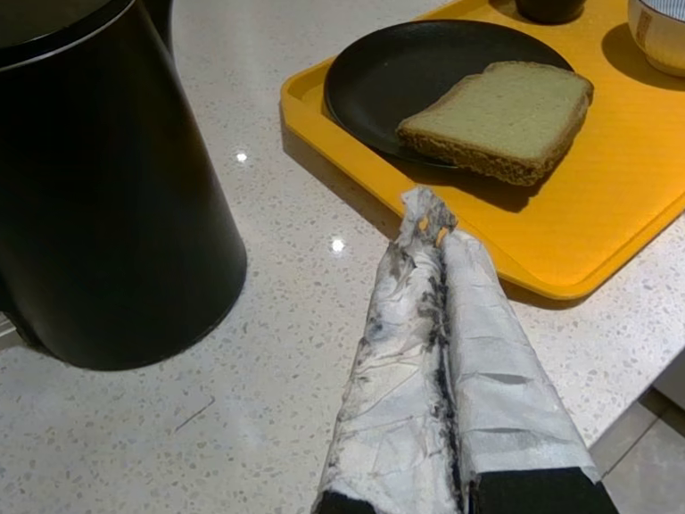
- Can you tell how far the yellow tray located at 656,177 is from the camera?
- about 40.0 centimetres
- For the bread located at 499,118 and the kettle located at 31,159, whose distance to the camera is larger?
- the bread
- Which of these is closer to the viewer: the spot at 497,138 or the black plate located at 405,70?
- the spot at 497,138
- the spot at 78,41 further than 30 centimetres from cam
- no
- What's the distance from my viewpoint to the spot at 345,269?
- about 36.6 centimetres
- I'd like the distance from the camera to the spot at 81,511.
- about 27.7 centimetres
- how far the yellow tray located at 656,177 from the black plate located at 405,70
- about 21.5 centimetres
